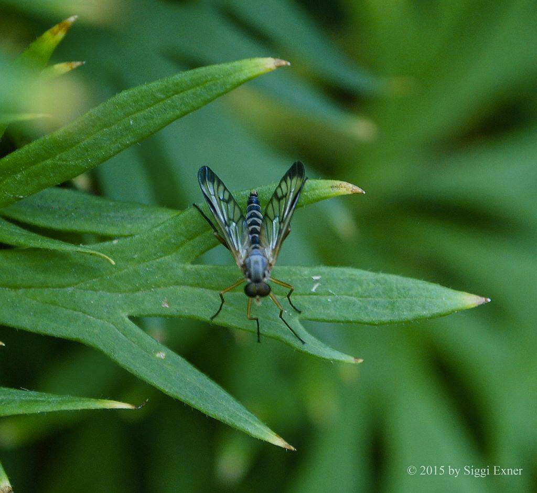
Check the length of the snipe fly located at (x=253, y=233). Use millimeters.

14

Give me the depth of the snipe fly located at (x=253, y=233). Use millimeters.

84

